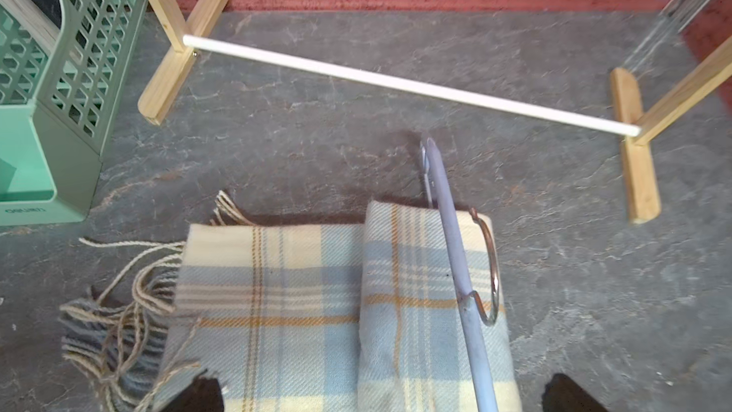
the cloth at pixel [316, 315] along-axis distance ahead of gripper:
16.7 cm
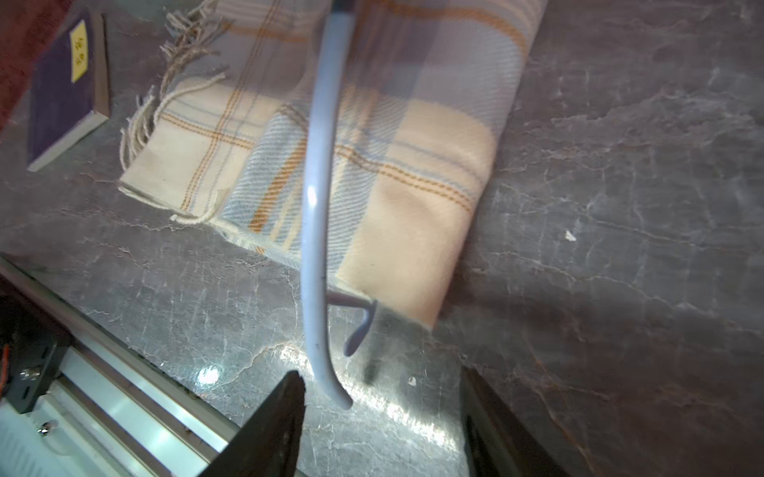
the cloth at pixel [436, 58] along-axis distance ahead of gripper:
13.1 cm
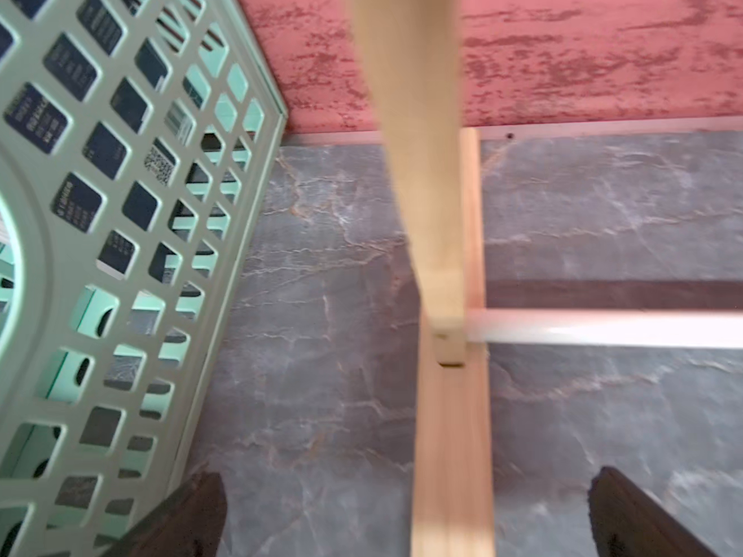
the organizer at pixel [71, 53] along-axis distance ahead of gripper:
7.5 cm
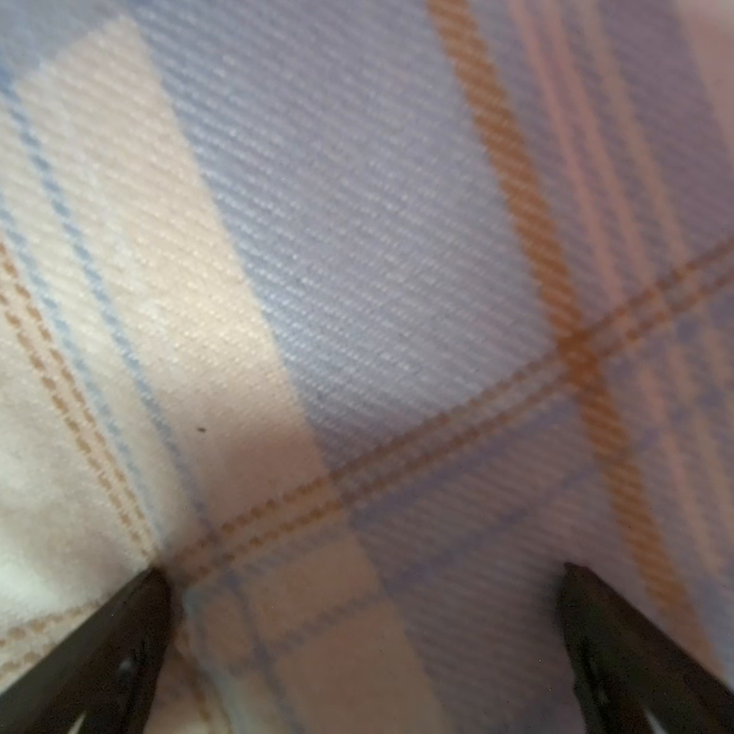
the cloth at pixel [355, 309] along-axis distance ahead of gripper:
2.9 cm
